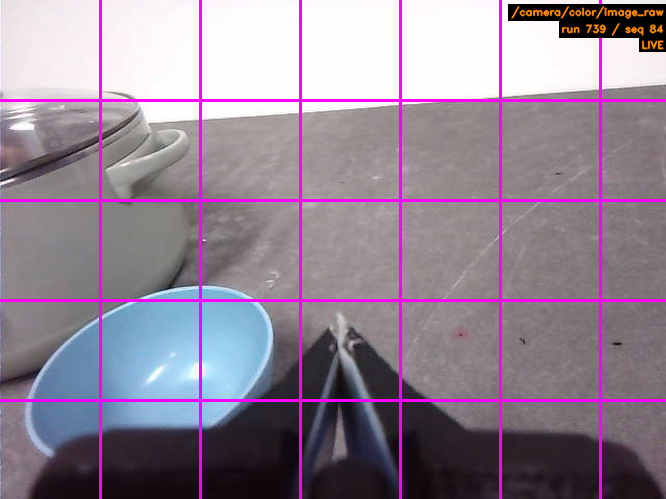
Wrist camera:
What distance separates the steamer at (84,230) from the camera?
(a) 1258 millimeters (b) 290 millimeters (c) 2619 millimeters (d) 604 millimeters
b
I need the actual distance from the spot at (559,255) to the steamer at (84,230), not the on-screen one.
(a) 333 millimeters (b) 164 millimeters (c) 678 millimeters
a
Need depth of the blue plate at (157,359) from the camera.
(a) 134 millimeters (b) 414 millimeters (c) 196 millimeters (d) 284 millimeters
d
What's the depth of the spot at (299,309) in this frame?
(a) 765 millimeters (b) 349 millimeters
b
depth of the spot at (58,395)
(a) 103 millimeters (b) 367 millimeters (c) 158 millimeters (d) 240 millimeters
d
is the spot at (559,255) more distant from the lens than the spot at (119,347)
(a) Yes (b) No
a
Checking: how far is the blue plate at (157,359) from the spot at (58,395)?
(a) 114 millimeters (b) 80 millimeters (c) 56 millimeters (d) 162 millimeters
c
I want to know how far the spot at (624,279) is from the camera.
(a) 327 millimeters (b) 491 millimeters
a
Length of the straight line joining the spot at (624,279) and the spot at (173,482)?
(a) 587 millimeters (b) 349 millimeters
b
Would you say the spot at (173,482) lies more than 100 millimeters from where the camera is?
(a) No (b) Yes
a
